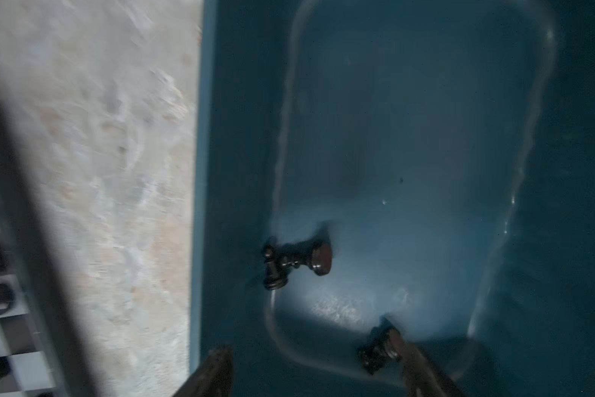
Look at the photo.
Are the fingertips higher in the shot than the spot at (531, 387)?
Yes.
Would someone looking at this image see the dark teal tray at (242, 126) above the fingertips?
Yes.
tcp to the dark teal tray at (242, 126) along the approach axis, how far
Approximately 0.056 m.
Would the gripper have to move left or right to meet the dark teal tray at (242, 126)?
Left, as far as I can tell.
